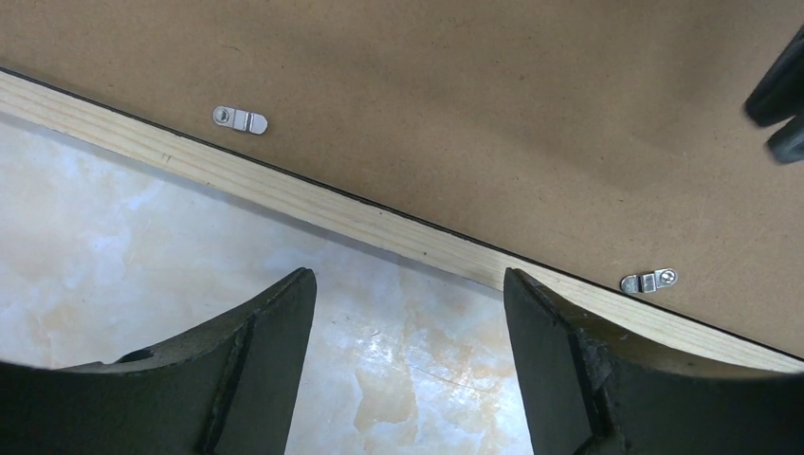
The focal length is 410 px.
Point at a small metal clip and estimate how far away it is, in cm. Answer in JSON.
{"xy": [241, 120], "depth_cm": 16.4}
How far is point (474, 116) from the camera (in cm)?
16.3
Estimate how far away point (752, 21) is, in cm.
15.9
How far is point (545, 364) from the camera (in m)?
0.104
